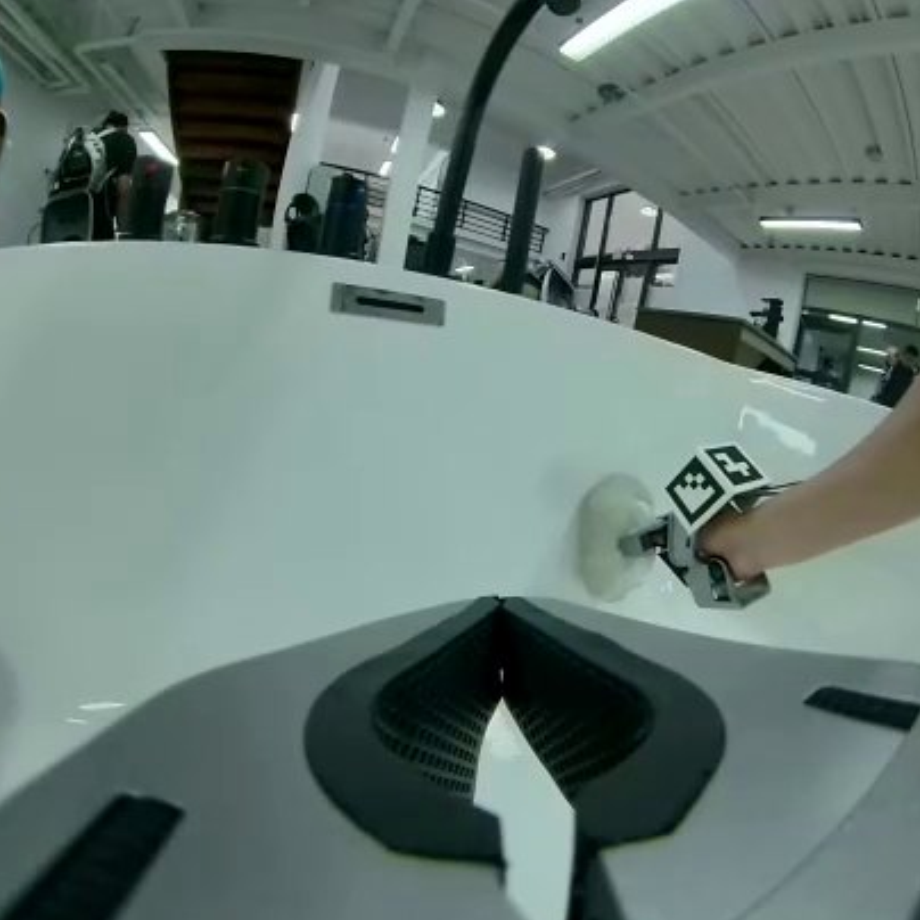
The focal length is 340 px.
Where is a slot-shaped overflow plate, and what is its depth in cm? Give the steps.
Pixel: (390, 306)
Opposite edges: (330, 296), (445, 312)
Span in pixels = sqrt((445 - 330)^2 + (312 - 296)^2) = 116 px
Physical span ≈ 11.1 cm
Distance from the camera = focal length * physical span / span in pixels = 340 * 11.1 / 116 = 32.5 cm
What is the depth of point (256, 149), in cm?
244.0
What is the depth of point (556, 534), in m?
0.459
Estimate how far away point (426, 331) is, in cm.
33.0
